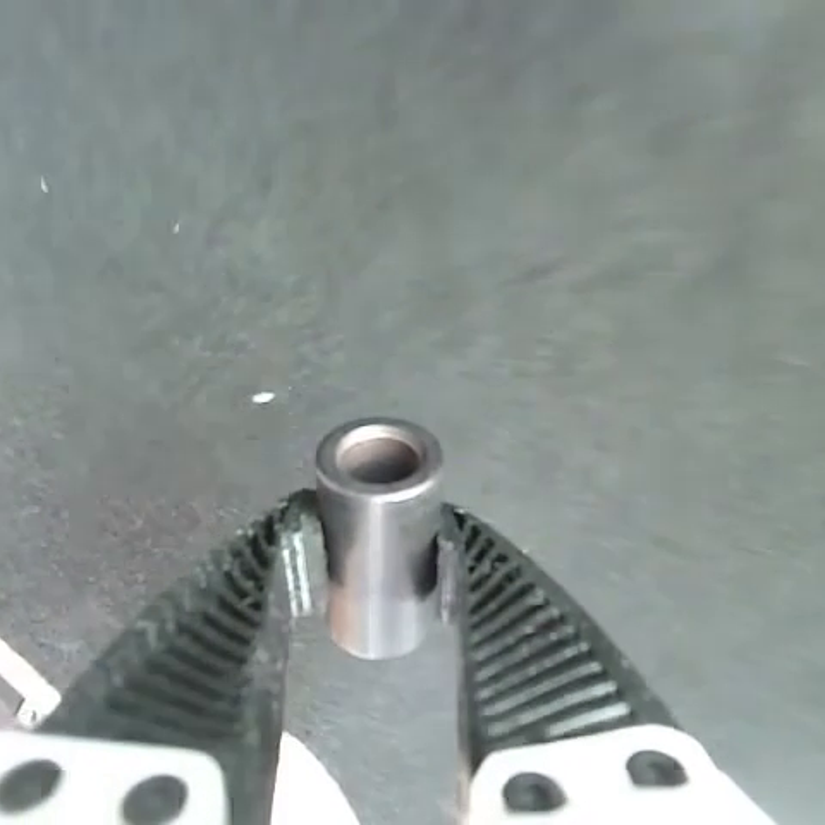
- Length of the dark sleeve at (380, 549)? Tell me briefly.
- At its longest, the dark sleeve at (380, 549) measures roughly 0.041m.
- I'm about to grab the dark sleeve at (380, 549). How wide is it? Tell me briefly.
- The dark sleeve at (380, 549) is roughly 0.017m across.
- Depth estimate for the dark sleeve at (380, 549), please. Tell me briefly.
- Looking through the camera, the dark sleeve at (380, 549) is about 0.118m away.
